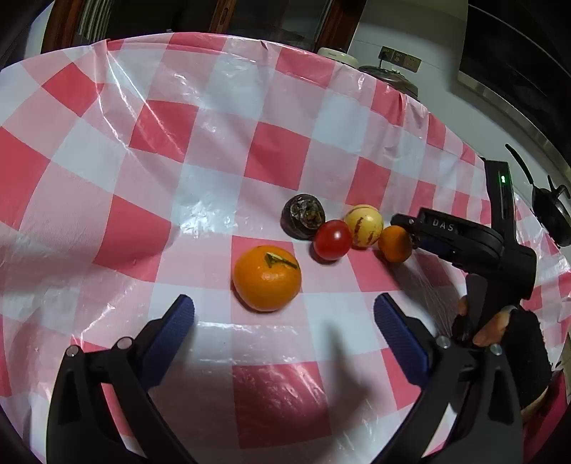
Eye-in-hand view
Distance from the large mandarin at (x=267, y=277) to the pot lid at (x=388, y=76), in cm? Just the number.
96
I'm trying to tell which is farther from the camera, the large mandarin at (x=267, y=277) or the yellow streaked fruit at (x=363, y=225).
yellow streaked fruit
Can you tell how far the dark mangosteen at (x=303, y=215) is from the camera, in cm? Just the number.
20
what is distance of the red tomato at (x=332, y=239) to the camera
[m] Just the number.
0.18
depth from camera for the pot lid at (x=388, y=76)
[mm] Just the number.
652
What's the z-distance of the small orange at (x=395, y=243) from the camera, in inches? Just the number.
8
